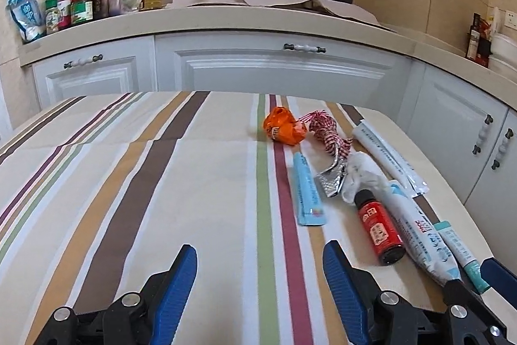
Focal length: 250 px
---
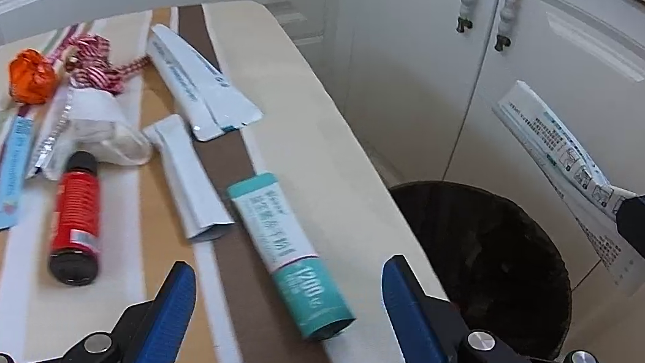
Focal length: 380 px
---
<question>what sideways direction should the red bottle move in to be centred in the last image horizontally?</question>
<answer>right</answer>
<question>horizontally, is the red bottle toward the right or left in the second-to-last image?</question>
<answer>right</answer>
